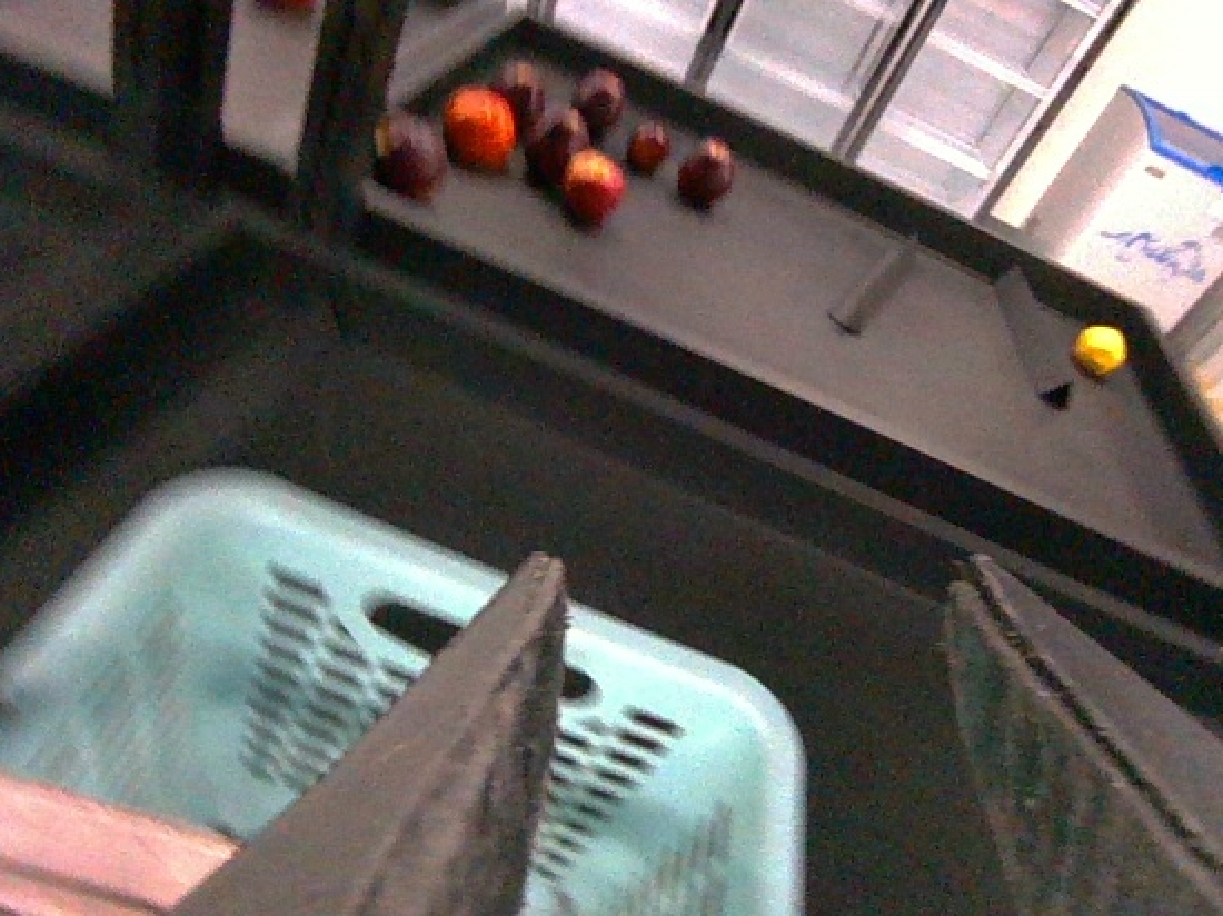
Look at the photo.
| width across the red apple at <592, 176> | 8 centimeters |
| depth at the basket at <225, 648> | 40 centimeters |
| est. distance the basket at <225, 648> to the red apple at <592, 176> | 87 centimeters |
